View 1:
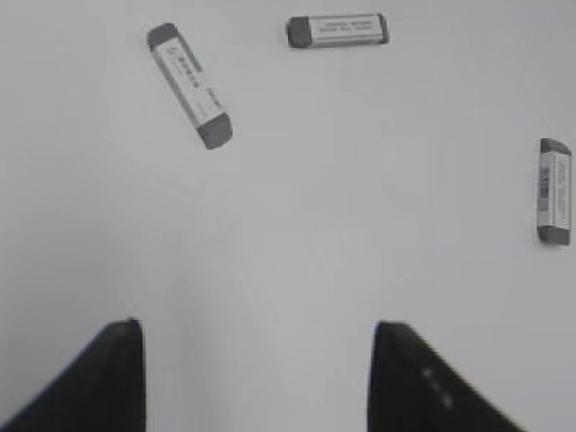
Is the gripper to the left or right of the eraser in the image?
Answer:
right
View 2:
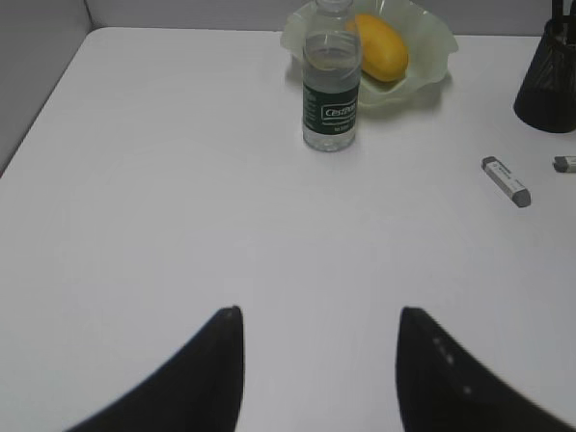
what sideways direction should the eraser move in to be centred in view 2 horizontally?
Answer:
left
